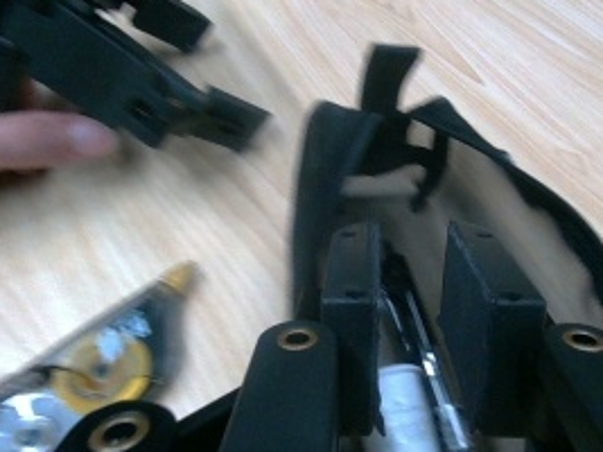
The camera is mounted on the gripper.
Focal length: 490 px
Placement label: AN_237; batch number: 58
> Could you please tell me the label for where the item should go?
The placement label is AN_237.
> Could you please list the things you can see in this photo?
I can see black gripper parts, an open dark pouch with pen-like items inside, a correction-tape-like dispenser, part of a person's finger and a wood-grain surface.
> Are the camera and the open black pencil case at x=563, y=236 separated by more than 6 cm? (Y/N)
Y
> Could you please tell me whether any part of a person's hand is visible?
Yes, part of a finger is visible at the left edge.
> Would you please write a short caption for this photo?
Gripper reaching over an open pouch
